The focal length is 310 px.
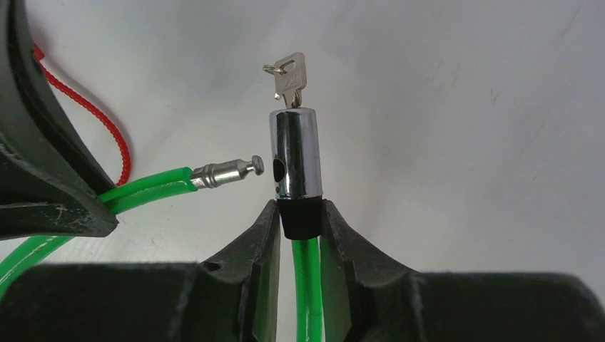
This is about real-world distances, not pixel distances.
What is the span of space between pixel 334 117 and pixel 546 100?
0.183m

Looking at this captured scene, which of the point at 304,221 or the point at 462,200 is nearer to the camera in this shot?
the point at 304,221

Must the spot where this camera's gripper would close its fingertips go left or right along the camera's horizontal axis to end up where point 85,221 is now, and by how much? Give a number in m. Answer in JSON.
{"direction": "left", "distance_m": 0.098}

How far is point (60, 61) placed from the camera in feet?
0.744

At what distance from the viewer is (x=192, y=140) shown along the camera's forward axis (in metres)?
0.238

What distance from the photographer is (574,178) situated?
0.871ft

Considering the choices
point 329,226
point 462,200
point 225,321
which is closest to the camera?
point 225,321

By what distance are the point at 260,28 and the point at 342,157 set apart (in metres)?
0.119

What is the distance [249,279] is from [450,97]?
24.8 cm

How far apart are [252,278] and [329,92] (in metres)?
0.204

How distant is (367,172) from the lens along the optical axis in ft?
0.823

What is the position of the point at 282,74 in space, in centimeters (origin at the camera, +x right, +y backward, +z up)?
(-1.1, -15.7, 4.9)

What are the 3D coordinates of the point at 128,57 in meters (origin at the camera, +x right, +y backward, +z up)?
(-0.133, -0.231, 0.086)

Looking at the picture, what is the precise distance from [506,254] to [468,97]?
0.140m

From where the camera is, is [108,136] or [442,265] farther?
[442,265]

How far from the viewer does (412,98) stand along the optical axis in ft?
0.821

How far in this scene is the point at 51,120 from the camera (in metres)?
0.108

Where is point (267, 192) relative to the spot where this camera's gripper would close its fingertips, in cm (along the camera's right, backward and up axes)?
(-2.8, -9.6, 0.0)

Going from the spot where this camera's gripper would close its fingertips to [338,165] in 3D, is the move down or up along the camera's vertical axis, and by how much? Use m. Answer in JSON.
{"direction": "up", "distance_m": 0.021}

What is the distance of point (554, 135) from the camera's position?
0.859ft

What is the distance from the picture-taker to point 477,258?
263 millimetres

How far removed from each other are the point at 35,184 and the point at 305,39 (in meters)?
0.196

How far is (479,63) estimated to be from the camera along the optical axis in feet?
0.830

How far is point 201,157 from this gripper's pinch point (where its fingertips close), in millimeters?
123

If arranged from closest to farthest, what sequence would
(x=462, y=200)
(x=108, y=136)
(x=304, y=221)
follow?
(x=304, y=221) < (x=108, y=136) < (x=462, y=200)

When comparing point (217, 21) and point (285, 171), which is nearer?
point (285, 171)

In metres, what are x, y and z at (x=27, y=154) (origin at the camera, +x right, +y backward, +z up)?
(-0.086, -0.094, 0.005)
